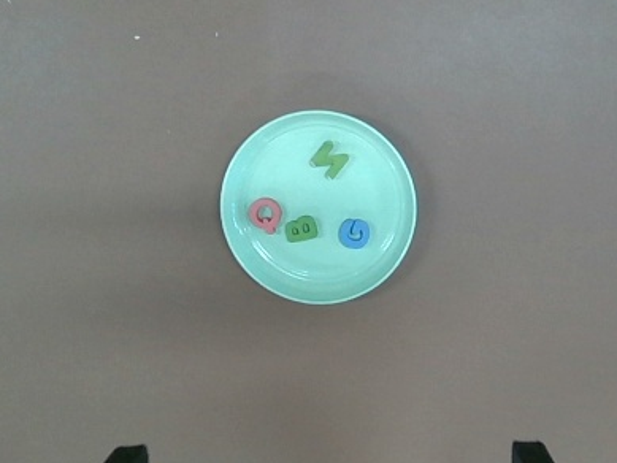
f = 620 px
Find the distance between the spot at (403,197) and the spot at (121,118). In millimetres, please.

303

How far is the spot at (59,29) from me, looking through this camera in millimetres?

647

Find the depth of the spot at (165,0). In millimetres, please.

626

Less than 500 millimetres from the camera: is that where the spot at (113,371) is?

nope

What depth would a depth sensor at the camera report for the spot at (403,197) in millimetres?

616

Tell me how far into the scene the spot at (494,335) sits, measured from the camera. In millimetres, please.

647

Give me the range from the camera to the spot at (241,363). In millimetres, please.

694

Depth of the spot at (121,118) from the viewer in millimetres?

657

